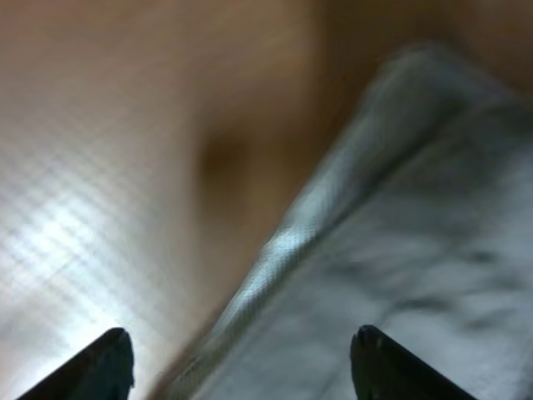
Question: How much left-right adjustment before the fingers are lined up with the gray cloth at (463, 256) (m)? No need to be exact.
Answer: right: 0.10

Question: Quick check: fingertips to the gray cloth, along the approach axis, how far (m)? No need to be exact.
Answer: 0.07

